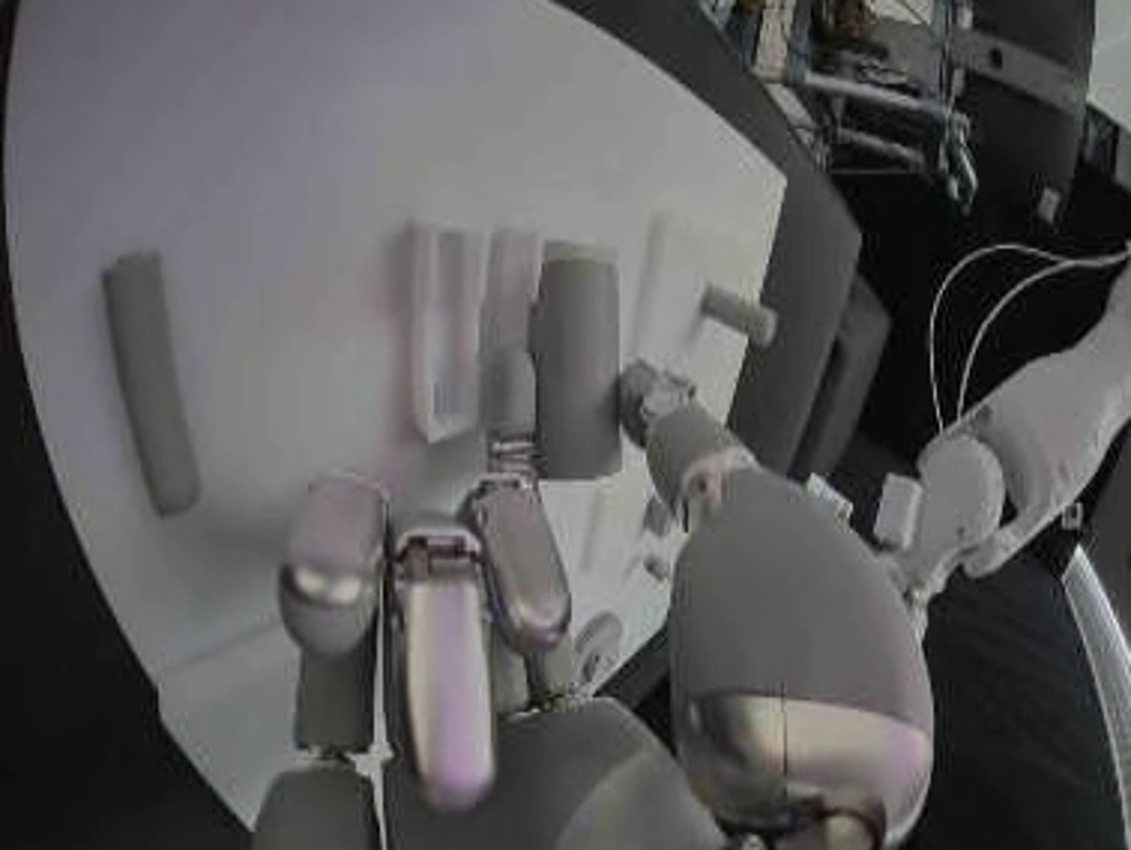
How much jaw opening does the grey cylinder at (578, 309) require in centimetres? A rough figure will do.
3 cm

How far is the grey cylinder at (578, 309) from where the picture was taken in centimetres? A rough figure will do.
12 cm

